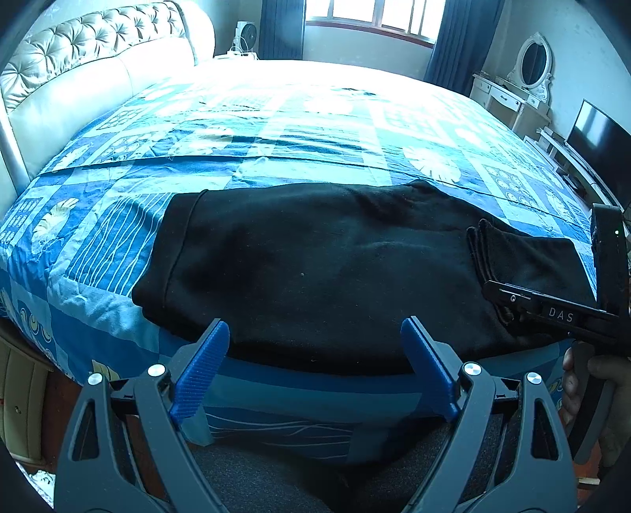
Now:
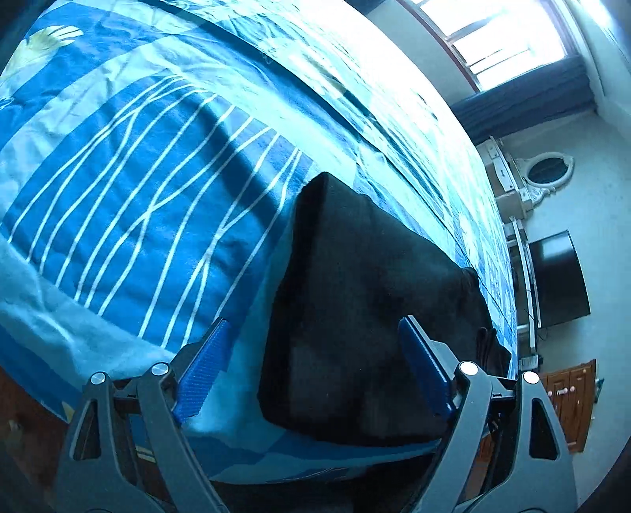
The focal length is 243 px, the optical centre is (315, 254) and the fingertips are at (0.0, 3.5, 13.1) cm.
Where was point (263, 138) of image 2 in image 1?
[161, 199]
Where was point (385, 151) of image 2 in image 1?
[269, 153]
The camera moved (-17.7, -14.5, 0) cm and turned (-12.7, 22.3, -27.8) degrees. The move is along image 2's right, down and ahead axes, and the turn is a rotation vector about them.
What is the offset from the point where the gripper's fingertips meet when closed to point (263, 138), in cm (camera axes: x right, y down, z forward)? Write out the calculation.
Same point in image 1: (161, 199)
Lens distortion: too large to triangulate
Estimated depth ≈ 15.2 cm
Right of the camera ≈ -3.6 cm
Down from the camera ≈ -8.1 cm
From the fingertips = (right, down, depth) − fingertips = (-3.6, -8.1, 15.2) − (0.0, 3.5, 13.1) = (-3.6, -11.6, 2.1) cm
Is that point where the fingertips would close? no
